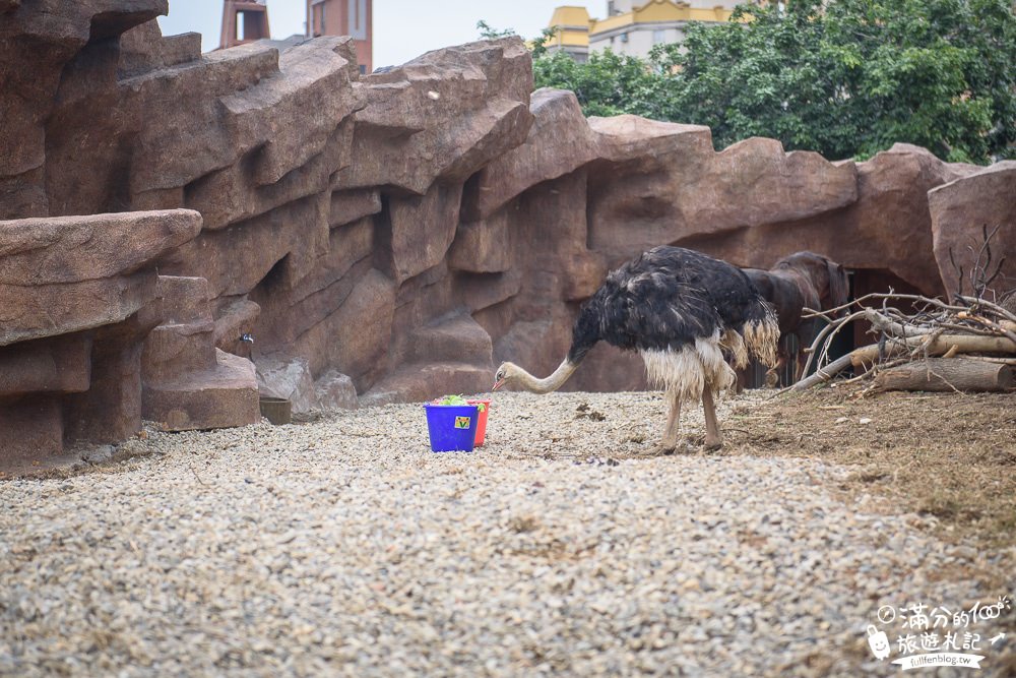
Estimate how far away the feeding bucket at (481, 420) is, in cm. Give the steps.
Edge pixels: (476, 399), (482, 446)
Actual span ≈ 29.4 cm
Span in pixels = √((482 - 476)² + (446 - 399)²) = 47 px
Focal length ≈ 1100 px
Depth = focal length × actual span / span in pixels = 1100 × 29.4 / 47 = 688.1 cm
